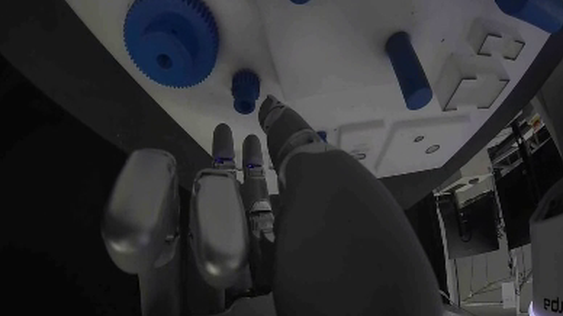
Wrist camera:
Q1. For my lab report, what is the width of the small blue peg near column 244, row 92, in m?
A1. I'd put it at 0.020 m.

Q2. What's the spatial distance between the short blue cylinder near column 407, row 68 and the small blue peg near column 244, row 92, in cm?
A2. I get 10.4 cm.

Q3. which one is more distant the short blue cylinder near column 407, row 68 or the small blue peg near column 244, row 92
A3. The small blue peg.

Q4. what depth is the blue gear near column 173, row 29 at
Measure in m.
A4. I'd say 0.084 m.

